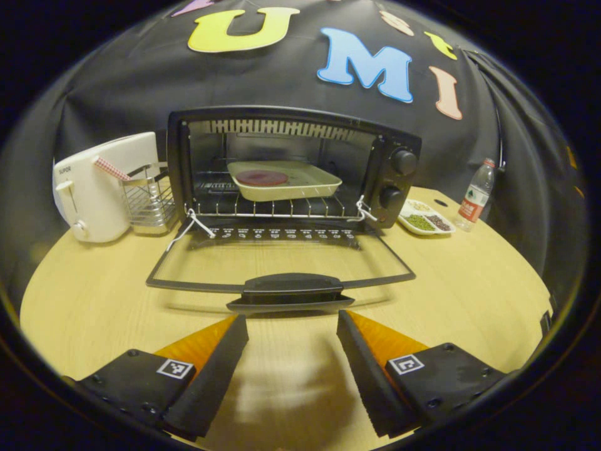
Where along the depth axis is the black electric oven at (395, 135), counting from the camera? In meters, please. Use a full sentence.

Relative to the camera, the black electric oven at (395, 135) sits at a depth of 0.232 meters.

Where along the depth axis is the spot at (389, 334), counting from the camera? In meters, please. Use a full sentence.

Relative to the camera, the spot at (389, 334) sits at a depth of 0.100 meters.

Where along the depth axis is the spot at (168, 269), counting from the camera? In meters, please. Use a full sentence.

Relative to the camera, the spot at (168, 269) sits at a depth of 0.214 meters.

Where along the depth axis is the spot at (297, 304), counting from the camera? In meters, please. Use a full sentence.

Relative to the camera, the spot at (297, 304) sits at a depth of 0.164 meters.

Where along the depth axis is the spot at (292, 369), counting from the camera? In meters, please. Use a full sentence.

Relative to the camera, the spot at (292, 369) sits at a depth of 0.130 meters.

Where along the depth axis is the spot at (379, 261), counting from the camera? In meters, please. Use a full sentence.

Relative to the camera, the spot at (379, 261) sits at a depth of 0.280 meters.

